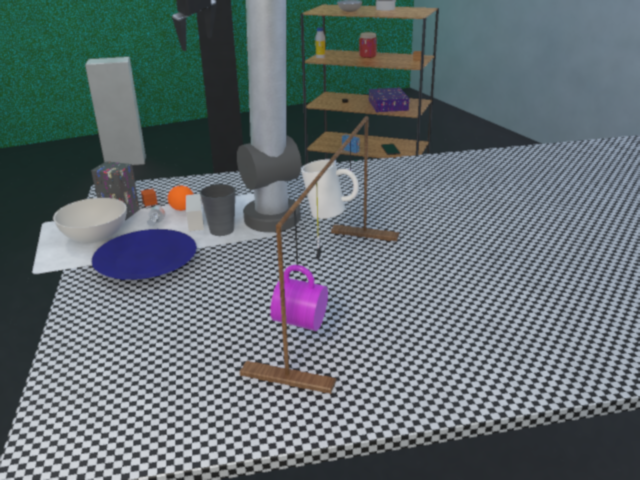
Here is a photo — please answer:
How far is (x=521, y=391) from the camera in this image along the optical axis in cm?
99.6

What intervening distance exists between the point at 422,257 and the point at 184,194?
627 millimetres

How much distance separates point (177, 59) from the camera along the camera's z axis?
190.13 inches

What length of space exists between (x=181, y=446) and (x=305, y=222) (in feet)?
2.430

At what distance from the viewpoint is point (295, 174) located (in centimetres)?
147.7

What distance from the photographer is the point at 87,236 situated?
4.650 ft

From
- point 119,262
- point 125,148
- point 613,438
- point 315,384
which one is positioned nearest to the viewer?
point 315,384

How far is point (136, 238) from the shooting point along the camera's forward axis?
4.780ft

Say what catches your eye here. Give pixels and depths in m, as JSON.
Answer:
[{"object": "box", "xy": [117, 184], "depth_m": 1.526}, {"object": "mug", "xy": [300, 300], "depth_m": 1.001}]

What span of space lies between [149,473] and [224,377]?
21.3 cm

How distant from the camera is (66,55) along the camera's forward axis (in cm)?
449.0

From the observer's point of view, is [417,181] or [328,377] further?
[417,181]

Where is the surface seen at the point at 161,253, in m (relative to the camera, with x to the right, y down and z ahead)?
(-0.360, 0.031, 1.409)

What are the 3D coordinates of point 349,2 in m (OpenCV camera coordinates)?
(0.138, -1.110, 2.897)

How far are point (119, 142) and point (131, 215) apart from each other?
2.727 meters

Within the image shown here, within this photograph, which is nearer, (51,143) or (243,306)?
(243,306)

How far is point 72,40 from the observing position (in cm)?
446.4

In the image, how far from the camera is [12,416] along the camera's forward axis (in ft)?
7.007
